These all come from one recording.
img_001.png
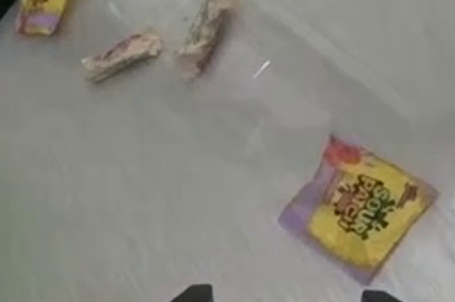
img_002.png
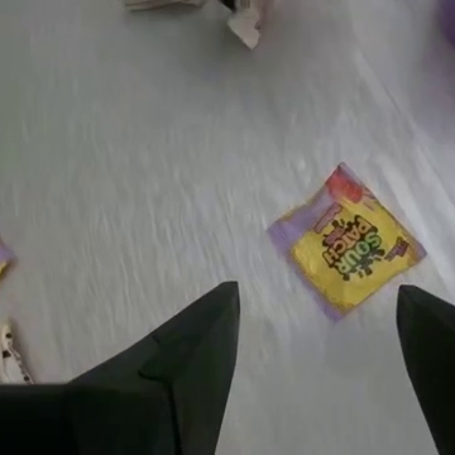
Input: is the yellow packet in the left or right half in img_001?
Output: right
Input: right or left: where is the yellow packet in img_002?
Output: right
